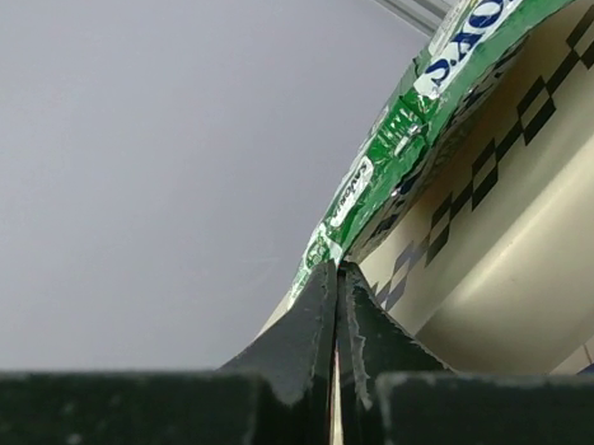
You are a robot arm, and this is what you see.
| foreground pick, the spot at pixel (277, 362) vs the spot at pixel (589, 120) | spot at pixel (277, 362) |
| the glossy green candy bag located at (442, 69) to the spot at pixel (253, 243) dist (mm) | 477 |
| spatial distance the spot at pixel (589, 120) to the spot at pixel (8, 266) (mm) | 581 |
